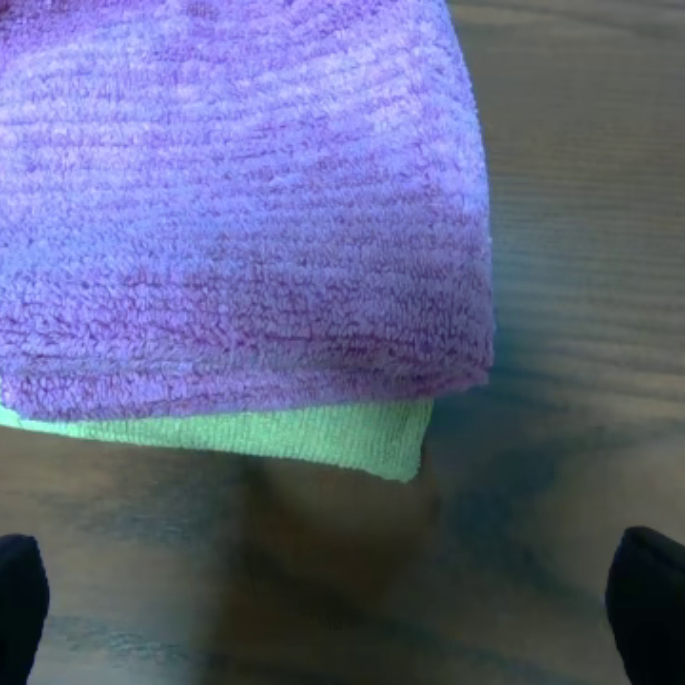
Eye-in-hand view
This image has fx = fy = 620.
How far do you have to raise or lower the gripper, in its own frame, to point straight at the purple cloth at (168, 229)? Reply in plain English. Around 3 centimeters up, I think.
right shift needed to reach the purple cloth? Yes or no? no
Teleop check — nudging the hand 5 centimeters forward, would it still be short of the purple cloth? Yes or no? yes
